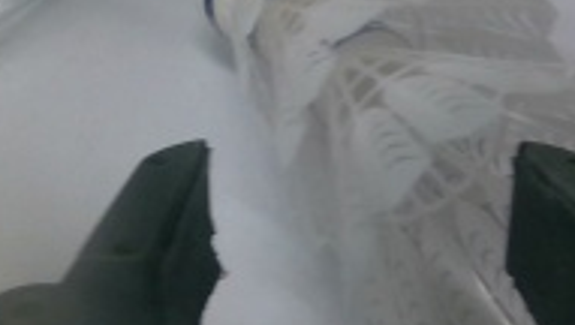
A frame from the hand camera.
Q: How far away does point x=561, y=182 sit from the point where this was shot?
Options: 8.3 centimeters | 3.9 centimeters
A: 8.3 centimeters
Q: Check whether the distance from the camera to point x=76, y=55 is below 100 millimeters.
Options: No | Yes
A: No
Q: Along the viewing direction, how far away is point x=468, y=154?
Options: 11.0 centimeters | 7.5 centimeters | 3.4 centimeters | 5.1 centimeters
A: 11.0 centimeters
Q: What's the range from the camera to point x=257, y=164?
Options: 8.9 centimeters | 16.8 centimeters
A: 16.8 centimeters
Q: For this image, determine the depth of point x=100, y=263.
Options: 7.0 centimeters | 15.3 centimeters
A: 7.0 centimeters
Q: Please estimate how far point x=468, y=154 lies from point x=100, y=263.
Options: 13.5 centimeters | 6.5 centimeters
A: 6.5 centimeters
